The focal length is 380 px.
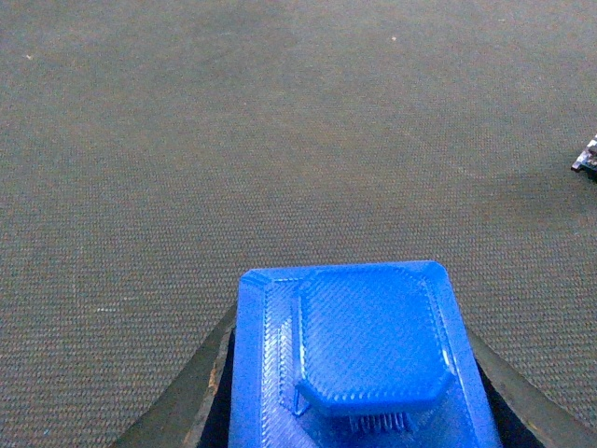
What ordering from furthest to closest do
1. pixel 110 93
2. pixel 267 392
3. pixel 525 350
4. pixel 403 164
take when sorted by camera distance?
pixel 110 93
pixel 403 164
pixel 525 350
pixel 267 392

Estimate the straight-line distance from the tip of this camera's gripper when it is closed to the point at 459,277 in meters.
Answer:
0.081

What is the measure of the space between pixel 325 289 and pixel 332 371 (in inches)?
0.63

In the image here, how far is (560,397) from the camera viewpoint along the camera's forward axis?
5.08 inches

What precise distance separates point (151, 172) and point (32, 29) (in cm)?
23.7

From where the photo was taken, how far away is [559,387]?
0.430 feet

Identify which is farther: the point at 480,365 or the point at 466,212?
the point at 466,212

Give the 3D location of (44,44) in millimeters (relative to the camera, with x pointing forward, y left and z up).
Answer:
(303, 212, 153)

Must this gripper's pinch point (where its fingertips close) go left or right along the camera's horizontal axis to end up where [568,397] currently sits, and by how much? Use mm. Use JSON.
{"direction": "right", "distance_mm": 81}

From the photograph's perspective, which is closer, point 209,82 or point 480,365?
point 480,365

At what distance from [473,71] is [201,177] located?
21.0 cm

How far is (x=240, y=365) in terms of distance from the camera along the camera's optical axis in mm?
71

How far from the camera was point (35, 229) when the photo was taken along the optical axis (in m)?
0.178

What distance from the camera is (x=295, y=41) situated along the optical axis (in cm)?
30.5

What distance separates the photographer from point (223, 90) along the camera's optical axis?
0.256 m

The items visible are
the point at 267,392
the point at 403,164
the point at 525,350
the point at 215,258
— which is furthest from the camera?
the point at 403,164

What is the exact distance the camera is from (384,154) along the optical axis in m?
0.211

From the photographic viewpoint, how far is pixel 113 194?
0.631 ft

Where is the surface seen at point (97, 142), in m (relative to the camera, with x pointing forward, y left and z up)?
(0.220, 0.123, 0.054)

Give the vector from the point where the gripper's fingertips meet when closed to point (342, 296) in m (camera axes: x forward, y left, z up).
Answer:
(-0.026, 0.002, 0.010)

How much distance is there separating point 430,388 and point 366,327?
0.049 ft

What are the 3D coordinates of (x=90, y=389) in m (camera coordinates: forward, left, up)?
(0.132, 0.076, -0.055)

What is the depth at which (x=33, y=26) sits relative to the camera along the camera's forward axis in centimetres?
32.3

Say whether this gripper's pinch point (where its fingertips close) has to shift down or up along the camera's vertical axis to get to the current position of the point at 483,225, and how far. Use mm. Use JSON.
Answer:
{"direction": "up", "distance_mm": 27}

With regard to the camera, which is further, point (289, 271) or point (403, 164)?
point (403, 164)

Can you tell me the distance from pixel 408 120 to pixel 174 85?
0.160 meters

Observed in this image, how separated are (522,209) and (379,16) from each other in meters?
0.242
